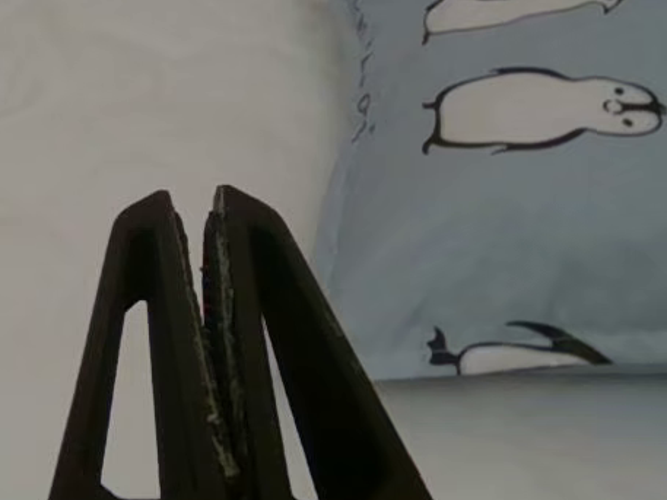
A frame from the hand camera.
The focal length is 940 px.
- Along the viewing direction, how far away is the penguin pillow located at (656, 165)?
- About 50.1 centimetres
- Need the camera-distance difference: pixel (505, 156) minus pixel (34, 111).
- About -19.7 centimetres
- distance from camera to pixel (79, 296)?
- About 54.9 centimetres
